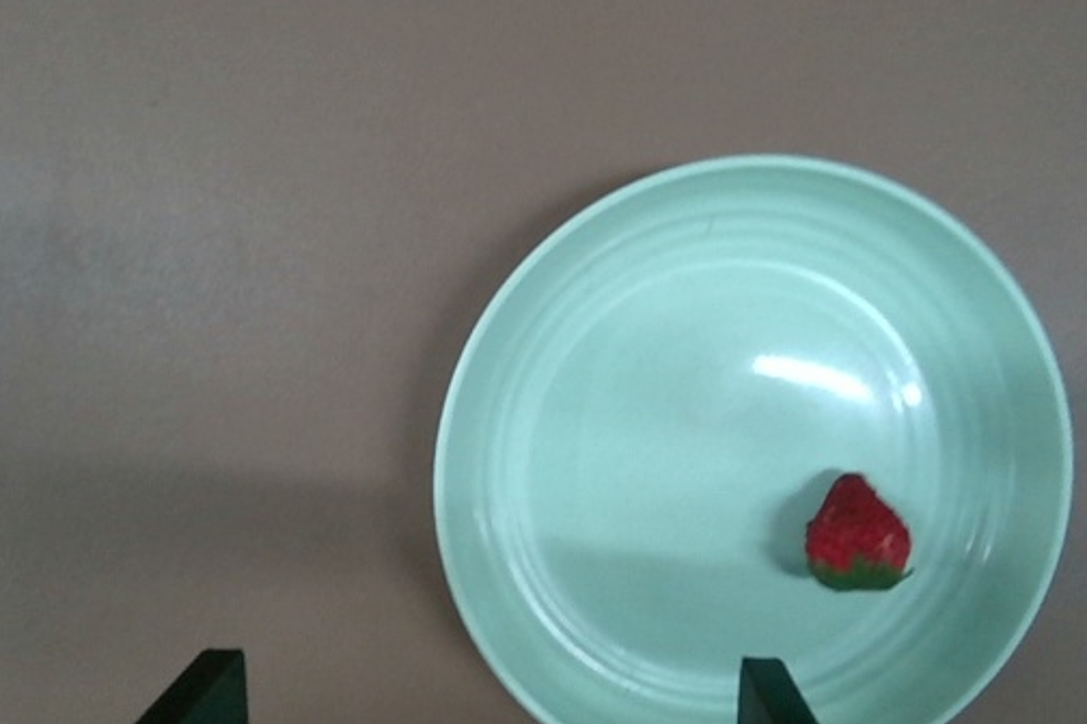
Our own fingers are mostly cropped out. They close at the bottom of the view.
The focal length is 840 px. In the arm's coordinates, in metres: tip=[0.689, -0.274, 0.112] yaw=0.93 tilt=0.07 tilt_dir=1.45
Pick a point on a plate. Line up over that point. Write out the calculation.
Plate: pixel (669, 401)
Where the gripper would land: (495, 569)
Gap right in the image ≈ 0.058 m
Gap up in the image ≈ 0.051 m
Image right, in the arm's axes = (cos(yaw), sin(yaw)) = (cos(0.93), sin(0.93)) = (0.598, 0.802)
Image up, in the arm's axes = (-sin(yaw), cos(yaw)) = (-0.802, 0.598)
Move = gap right × image right + gap up × image up = 0.058 × (0.598, 0.802) + 0.051 × (-0.802, 0.598) = (-0.006, 0.077) m
Goal = tip + move = (0.689, -0.274) + (-0.006, 0.077) = (0.683, -0.197) m
Length of the move = √((-0.006)² + 0.077²) = 0.077 m
Already lined up (within 0.02 m)? 0.077 ≥ 0.02, so no
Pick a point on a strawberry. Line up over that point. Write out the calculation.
Strawberry: pixel (857, 535)
Where the gripper would land: (495, 569)
Gap right in the image ≈ 0.109 m
Gap up in the image ≈ 0.011 m
Image right, in the arm's axes = (cos(yaw), sin(yaw)) = (cos(0.93), sin(0.93)) = (0.598, 0.802)
Image up, in the arm's axes = (-sin(yaw), cos(yaw)) = (-0.802, 0.598)
Move = gap right × image right + gap up × image up = 0.109 × (0.598, 0.802) + 0.011 × (-0.802, 0.598) = (0.056, 0.094) m
Goal = tip + move = (0.689, -0.274) + (0.056, 0.094) = (0.745, -0.180) m
Length of the move = √(0.056² + 0.094²) = 0.109 m
Already lined up (within 0.02 m)? 0.109 ≥ 0.02, so no
